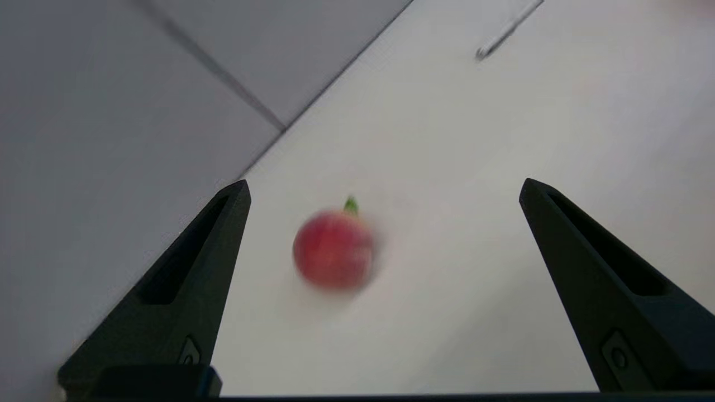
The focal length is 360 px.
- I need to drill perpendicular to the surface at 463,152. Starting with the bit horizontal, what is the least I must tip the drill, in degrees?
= 90
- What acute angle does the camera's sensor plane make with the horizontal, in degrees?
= 21
